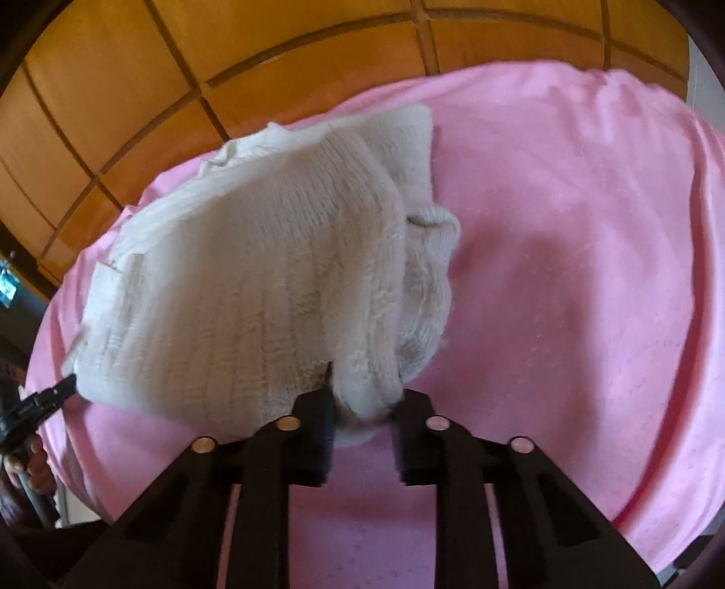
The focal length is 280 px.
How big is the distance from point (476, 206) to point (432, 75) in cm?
34.3

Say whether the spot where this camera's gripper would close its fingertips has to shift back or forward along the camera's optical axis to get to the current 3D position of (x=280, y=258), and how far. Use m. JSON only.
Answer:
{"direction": "forward", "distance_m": 0.033}

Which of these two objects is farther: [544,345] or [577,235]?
[577,235]

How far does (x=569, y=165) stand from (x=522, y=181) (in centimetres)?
6.2

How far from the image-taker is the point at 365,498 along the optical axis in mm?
104

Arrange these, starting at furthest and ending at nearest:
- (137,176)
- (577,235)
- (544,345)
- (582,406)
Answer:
(137,176) > (577,235) > (544,345) > (582,406)

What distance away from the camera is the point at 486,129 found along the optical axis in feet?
0.722

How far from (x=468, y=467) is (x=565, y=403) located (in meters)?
0.078

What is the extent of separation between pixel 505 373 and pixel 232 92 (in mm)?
535

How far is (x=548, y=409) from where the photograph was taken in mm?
102

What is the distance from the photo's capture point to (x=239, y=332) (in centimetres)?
14.7

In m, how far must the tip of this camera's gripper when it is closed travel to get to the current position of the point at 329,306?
0.039

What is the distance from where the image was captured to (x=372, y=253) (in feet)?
0.401

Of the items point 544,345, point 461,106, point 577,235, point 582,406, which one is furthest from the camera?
point 461,106

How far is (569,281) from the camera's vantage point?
0.130 m

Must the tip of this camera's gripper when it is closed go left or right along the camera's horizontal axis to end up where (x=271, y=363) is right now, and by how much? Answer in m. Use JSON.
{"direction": "left", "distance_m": 0.045}

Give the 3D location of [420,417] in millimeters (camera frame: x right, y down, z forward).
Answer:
(19, 36, 85)

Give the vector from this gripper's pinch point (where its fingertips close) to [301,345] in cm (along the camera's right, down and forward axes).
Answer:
(-2.9, -1.7, 0.3)

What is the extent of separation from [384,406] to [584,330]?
4.40 inches

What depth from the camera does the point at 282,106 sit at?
0.379 m

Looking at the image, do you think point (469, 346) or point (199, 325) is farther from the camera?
point (199, 325)

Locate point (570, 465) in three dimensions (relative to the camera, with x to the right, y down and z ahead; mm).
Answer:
(94, 72, 85)

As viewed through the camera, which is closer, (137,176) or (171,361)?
(171,361)

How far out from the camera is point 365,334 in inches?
4.03

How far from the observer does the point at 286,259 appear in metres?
0.160

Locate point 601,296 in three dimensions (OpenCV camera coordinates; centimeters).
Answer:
(13.7, -0.5, 11.7)

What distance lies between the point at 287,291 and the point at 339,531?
12.5 cm
